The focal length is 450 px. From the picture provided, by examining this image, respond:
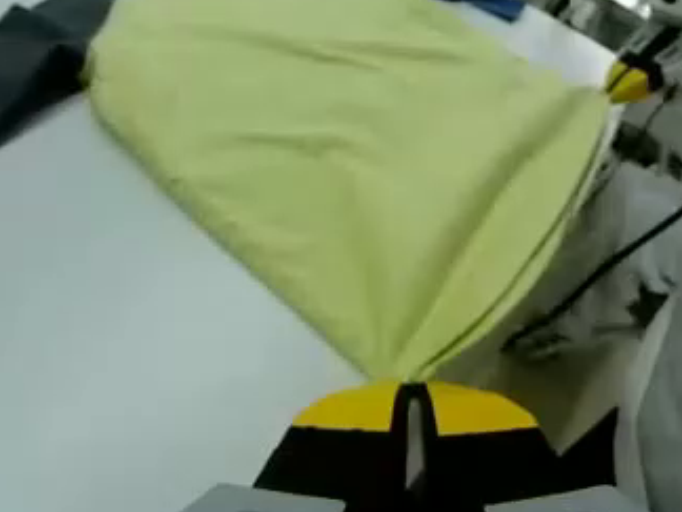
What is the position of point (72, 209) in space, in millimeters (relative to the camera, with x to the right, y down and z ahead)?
(-113, -15, 161)

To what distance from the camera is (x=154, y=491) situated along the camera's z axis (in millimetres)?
110

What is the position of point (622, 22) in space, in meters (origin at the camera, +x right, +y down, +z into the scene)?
(1.210, -1.006, 1.470)

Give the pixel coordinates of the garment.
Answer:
[331, 129]

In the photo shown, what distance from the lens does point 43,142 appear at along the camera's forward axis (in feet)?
0.586

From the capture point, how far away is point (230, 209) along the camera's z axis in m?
0.178

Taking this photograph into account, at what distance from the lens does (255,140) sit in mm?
205

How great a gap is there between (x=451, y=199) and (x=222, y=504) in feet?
0.529

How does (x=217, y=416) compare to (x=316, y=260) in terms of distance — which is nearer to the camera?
(x=217, y=416)

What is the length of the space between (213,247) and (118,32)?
0.617 feet

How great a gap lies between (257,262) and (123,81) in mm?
139

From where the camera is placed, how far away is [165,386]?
131 mm

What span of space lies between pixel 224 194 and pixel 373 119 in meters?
0.100

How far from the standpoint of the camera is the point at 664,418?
0.175 m

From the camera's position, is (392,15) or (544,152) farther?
(392,15)

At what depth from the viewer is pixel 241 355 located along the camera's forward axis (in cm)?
14.4

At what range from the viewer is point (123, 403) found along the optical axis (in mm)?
124

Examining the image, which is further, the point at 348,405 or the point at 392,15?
the point at 392,15
